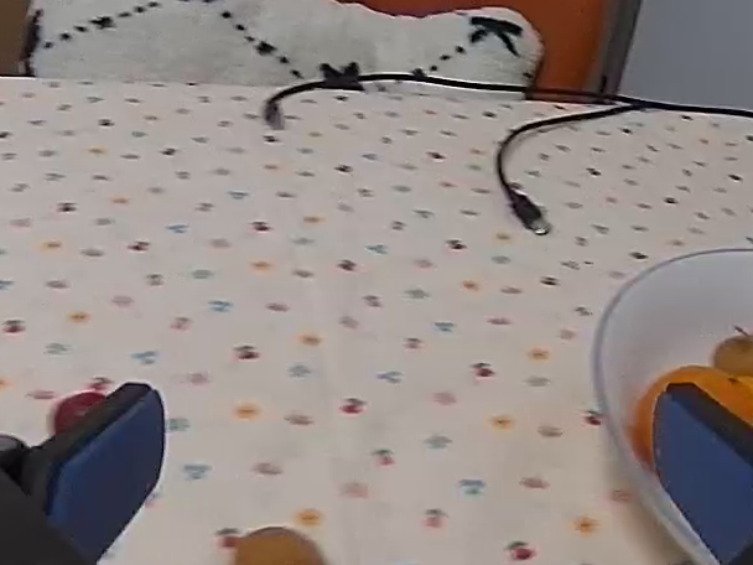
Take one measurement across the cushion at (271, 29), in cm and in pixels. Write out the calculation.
True size ≈ 46.7 cm
Endpoints: (27, 18), (542, 43)
Apparent size = √((542 - 27)² + (43 - 18)²) = 516 px
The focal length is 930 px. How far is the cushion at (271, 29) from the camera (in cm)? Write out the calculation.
Depth = focal length · true size / apparent size = 930 · 46.7 / 516 = 84.2 cm
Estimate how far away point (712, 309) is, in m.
0.349
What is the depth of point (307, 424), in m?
0.298
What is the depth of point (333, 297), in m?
0.362
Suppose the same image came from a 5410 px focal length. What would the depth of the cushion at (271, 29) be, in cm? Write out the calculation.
Depth = focal length · true size / apparent size = 5410 · 46.7 / 516 = 489.6 cm
